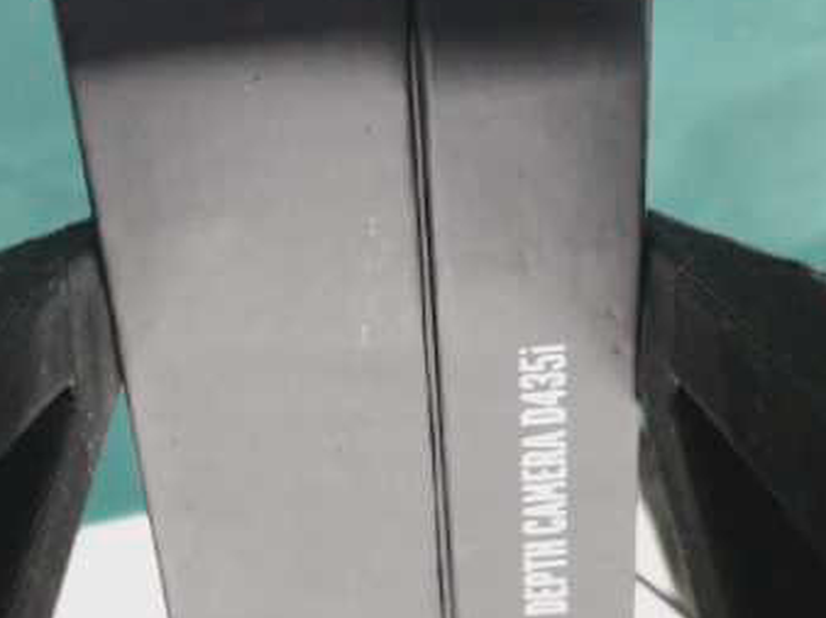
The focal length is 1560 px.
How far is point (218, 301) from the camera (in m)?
0.15
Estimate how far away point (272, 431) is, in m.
0.16
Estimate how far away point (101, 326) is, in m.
0.15
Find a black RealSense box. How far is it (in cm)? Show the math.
Pixel: (360, 225)
Opposite edges: (84, 166), (643, 166)
Span in pixels = 643 - 84 = 559 px
True span: about 5.1 cm
Distance from the camera = focal length * true span / span in pixels = 1560 * 5.1 / 559 = 14.2 cm
